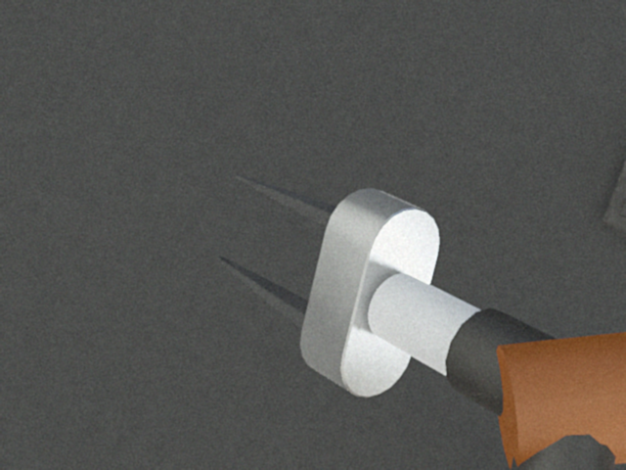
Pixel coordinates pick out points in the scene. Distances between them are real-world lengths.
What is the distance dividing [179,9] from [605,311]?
0.448 meters

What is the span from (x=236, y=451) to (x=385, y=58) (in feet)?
1.178

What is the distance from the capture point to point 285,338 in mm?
1127

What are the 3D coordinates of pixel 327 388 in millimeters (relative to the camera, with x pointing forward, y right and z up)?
(1121, 12, -128)

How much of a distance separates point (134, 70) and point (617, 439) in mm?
635

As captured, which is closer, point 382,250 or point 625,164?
point 382,250

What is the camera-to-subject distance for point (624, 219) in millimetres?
1126

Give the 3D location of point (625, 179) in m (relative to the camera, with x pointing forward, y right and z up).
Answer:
(1.131, 0.264, 0.047)

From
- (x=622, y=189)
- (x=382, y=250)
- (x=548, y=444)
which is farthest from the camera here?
(x=622, y=189)

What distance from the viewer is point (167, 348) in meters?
1.125

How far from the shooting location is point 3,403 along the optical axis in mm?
1119

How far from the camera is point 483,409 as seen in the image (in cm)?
111.9

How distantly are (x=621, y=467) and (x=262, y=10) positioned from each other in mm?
493

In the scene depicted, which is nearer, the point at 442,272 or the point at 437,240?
the point at 437,240

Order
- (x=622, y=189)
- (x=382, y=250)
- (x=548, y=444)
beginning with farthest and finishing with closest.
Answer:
1. (x=622, y=189)
2. (x=382, y=250)
3. (x=548, y=444)

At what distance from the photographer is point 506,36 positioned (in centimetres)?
116.2

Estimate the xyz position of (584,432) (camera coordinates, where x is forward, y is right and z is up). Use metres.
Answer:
(0.652, 0.132, -0.096)

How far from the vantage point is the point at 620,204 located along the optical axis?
44.42 inches

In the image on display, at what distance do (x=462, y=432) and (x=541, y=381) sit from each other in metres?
0.471

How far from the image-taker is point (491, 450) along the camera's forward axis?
1.114m

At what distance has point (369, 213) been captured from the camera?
773 millimetres

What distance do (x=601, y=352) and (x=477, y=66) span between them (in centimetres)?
53.5
